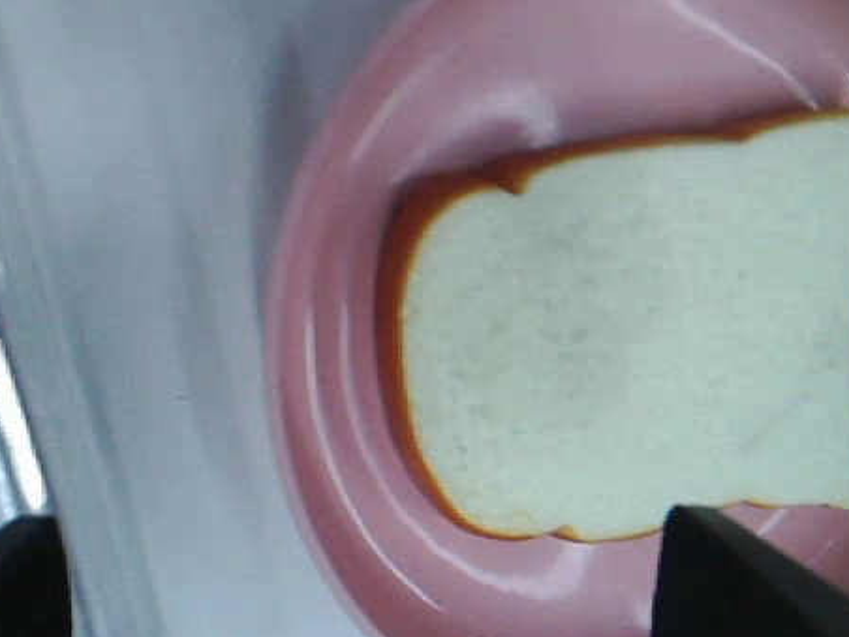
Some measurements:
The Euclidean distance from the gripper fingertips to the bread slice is 13.5 centimetres.
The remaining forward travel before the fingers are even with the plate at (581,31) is 14.3 centimetres.
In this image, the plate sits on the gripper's right.
